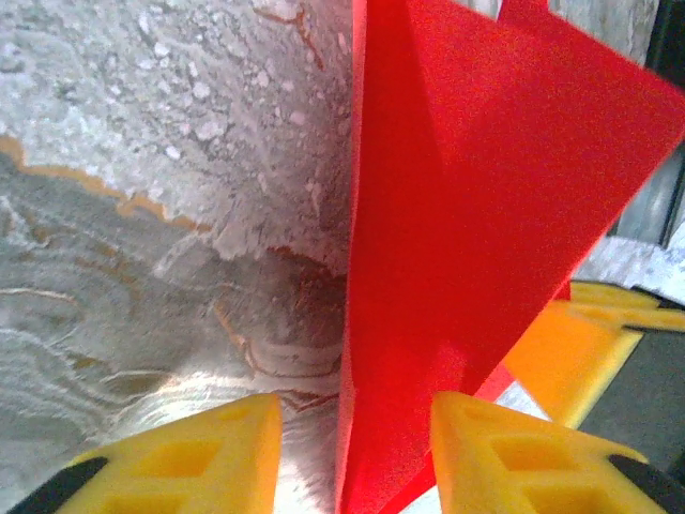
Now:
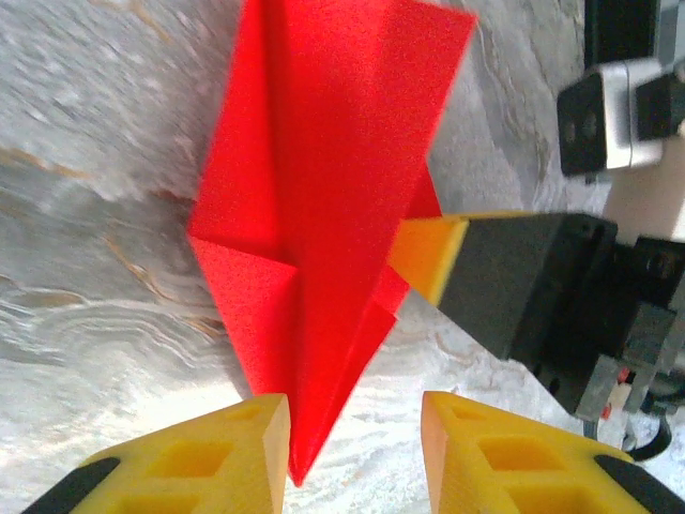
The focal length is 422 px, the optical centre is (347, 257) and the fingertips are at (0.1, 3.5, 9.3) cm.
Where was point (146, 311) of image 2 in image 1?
[240, 387]
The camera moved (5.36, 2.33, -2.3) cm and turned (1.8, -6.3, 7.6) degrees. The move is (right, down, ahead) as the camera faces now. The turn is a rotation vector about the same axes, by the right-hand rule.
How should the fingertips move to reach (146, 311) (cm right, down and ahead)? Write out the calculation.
In image 1: (240, 387)
Lens distortion: small
Without the rotation = (240, 387) rotated by (-1.8, 6.3, -7.6) degrees = (306, 409)
Shift in x = 306 - 146 = 160 px
Pixels from centre = 306 - 347 = -41 px
Depth = (focal length * move right - pixels from centre * move ahead) / shift = (422 * 5.36 - (-41) * (-2.3)) / 160 = (2261.92 - 94.3) / 160 = 2167.62 / 160 = 13.5 cm
Right of the camera = (x - centre x) * depth / focal length = (146 - 347) * 13.5 / 422 = -6.4 cm
Down from the camera = (y - centre y) * depth / focal length = (311 - 257) * 13.5 / 422 = 1.7 cm
Offset = (right, down, depth) - fingertips = (-6.4, 1.7, 13.5) - (0.1, 3.5, 9.3) = (-6.5, -1.8, 4.2) cm
If I closed now, would that point be between the fingertips? no
